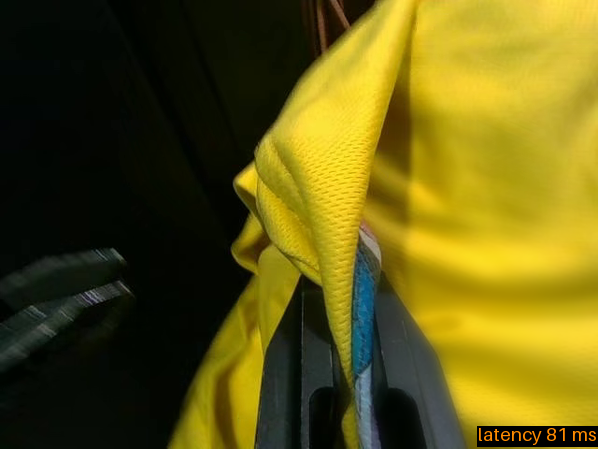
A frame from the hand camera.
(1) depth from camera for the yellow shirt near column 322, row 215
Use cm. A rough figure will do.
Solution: 8 cm
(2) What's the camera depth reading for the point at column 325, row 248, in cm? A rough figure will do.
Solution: 7 cm
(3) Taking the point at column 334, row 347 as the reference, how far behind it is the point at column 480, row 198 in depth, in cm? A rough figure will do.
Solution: 3 cm
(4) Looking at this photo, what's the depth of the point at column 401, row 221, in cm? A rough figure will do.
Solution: 11 cm
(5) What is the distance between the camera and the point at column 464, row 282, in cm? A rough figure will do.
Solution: 10 cm
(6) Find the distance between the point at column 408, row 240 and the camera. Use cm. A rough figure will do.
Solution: 11 cm
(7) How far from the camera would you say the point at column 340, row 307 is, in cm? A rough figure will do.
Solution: 7 cm
